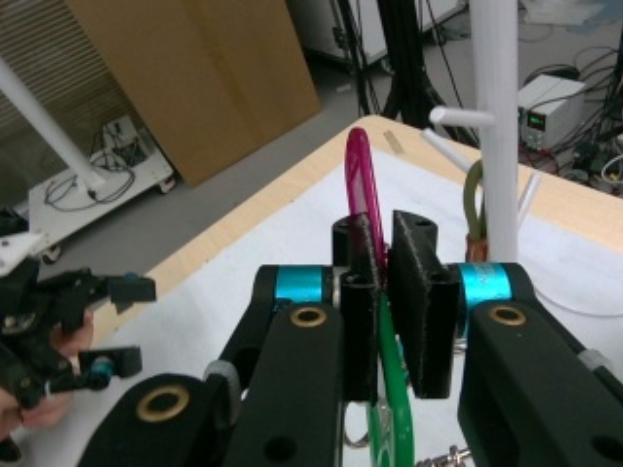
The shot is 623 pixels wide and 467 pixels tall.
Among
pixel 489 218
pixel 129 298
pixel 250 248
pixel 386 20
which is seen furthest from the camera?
pixel 386 20

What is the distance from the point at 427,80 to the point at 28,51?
1.694m

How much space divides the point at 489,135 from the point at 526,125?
1.331m

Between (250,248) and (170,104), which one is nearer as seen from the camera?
(250,248)

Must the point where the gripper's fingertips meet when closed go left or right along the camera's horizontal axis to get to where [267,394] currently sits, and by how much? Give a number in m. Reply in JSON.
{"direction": "left", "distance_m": 0.021}

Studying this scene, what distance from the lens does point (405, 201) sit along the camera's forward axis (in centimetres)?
47.4

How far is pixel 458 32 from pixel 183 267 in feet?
7.187

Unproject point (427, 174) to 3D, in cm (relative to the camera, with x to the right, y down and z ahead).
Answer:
(13.8, -7.1, 49.5)

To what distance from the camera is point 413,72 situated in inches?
49.77

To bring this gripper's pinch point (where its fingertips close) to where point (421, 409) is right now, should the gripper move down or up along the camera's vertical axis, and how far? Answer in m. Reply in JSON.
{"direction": "down", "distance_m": 0.124}

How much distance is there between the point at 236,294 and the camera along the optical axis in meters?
0.459

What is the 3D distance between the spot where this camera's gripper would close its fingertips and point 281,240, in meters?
0.387

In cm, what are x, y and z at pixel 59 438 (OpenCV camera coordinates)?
(-23.3, 19.1, 40.3)

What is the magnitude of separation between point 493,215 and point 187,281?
0.358 meters

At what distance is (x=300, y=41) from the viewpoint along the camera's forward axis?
2.237 meters

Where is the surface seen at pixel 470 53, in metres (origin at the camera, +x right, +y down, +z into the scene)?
(0.771, -0.874, 1.999)

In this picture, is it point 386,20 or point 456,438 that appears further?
point 386,20

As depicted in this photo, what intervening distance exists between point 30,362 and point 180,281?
9.35 inches

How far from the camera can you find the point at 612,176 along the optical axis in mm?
1195

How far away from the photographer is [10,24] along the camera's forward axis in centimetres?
179.6

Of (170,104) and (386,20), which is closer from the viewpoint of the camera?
(386,20)

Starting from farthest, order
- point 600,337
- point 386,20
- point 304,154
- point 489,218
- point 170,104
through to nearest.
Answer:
point 304,154 > point 170,104 > point 386,20 > point 600,337 > point 489,218

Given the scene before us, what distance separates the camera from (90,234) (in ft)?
6.114

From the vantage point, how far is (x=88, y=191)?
1.919 metres

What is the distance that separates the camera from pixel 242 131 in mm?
1866

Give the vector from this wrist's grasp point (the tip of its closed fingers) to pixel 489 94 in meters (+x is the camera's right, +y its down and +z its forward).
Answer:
(0.072, -0.077, 0.090)

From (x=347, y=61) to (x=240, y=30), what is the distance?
0.620 metres
